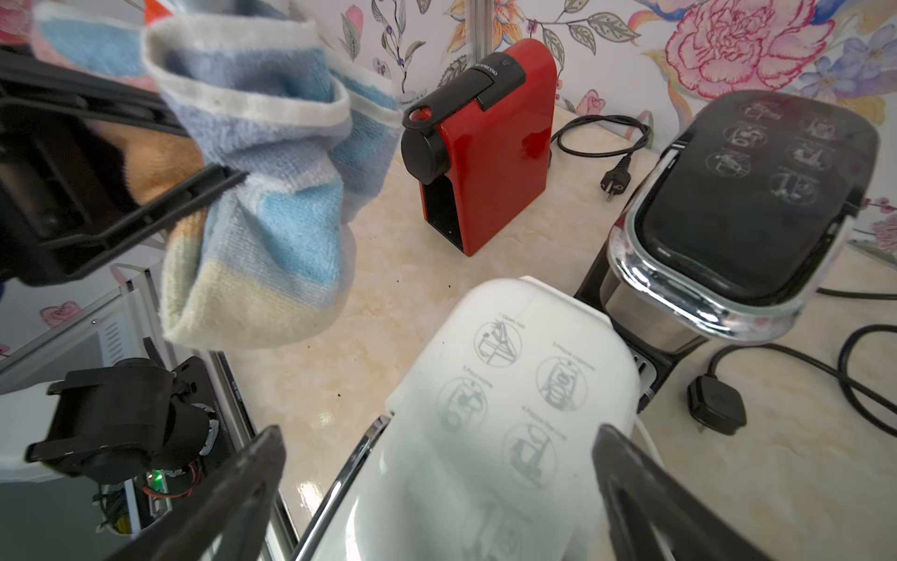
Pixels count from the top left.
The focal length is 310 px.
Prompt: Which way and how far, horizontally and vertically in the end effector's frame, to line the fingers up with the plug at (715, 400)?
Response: Right: 10.6 in, then down: 6.2 in

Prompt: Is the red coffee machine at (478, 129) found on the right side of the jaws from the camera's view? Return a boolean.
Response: True

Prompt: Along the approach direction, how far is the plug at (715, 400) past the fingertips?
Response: Approx. 6.3 in

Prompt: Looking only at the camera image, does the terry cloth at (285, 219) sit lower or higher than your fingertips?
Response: Higher

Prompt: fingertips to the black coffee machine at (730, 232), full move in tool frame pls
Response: Right: 6.4 in, then up: 1.0 in, then forward: 4.1 in

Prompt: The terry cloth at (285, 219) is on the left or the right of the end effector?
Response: Left

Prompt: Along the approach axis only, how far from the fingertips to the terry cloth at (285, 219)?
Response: Approx. 1.6 in

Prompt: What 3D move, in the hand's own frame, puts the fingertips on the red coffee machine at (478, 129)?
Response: Right: 1.6 in, then up: 2.4 in, then forward: 11.9 in

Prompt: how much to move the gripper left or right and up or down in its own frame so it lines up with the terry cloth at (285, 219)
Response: Left: 2.1 in, then up: 2.1 in

